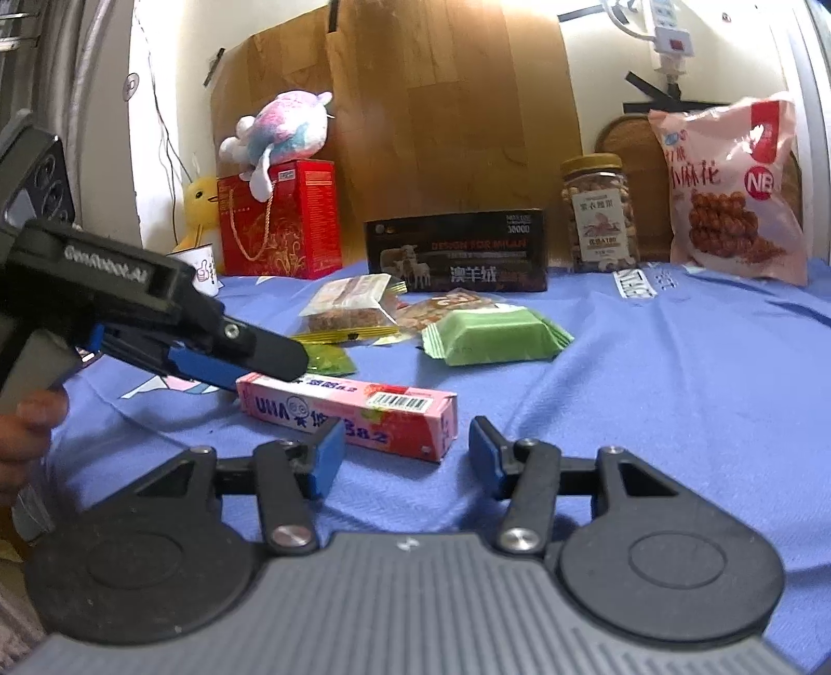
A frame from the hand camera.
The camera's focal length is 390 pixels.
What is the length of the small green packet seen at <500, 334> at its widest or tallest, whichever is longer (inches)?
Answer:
3.7
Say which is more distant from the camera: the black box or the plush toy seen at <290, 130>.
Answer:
plush toy
